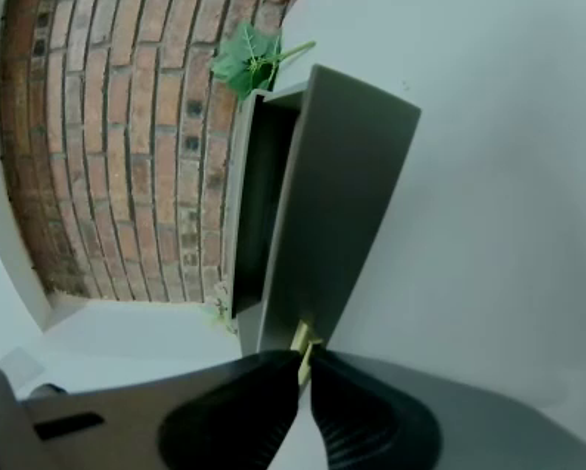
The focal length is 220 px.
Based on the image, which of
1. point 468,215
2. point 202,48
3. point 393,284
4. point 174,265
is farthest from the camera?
point 174,265

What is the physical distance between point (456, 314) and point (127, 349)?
761 millimetres

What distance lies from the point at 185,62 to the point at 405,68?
0.485 meters

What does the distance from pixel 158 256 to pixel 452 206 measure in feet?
2.231

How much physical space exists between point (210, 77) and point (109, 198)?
37.5cm

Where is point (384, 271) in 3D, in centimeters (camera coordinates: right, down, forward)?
(4.2, 1.6, 9.6)

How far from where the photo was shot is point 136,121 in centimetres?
40.4

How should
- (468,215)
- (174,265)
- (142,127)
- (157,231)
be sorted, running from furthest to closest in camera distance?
(174,265), (157,231), (142,127), (468,215)

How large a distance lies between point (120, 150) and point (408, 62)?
0.575 m

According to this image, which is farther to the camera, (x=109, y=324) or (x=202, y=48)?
(x=109, y=324)

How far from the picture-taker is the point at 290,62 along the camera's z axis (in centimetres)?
26.5

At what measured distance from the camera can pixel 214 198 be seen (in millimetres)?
535

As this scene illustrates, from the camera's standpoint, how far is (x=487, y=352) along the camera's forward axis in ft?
0.155

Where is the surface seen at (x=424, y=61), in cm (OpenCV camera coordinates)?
(5.2, -7.1, 6.9)

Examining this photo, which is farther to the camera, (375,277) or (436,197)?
(375,277)

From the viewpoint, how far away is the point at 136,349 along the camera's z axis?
1.724 ft

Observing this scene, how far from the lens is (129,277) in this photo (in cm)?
59.2

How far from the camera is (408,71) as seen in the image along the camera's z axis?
0.078 m

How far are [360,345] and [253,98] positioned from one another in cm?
17.4

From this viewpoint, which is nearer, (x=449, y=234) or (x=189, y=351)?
(x=449, y=234)

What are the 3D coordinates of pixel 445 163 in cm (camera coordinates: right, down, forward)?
(5.2, -2.5, 6.6)

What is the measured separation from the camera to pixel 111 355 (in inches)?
19.12

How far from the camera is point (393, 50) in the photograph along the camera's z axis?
0.279ft
